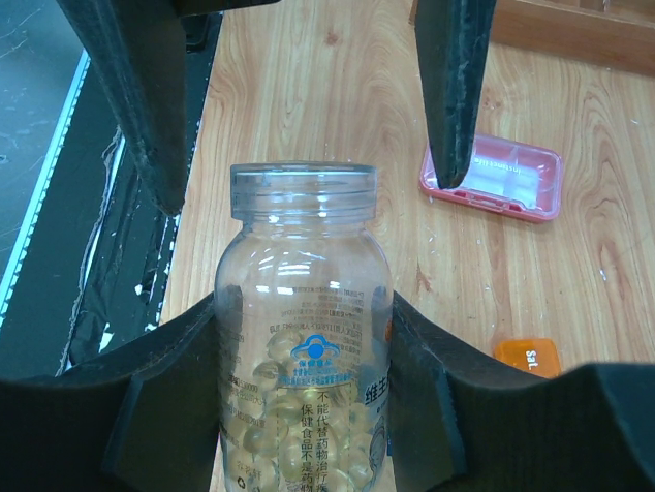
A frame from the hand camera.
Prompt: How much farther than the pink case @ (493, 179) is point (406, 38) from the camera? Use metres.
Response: 0.068

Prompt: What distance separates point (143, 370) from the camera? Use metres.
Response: 0.074

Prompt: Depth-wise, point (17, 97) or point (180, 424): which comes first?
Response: point (180, 424)

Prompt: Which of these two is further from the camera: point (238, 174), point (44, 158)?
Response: point (44, 158)

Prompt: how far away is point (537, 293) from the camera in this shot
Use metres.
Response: 0.321

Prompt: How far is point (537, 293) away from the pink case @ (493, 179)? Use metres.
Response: 0.100

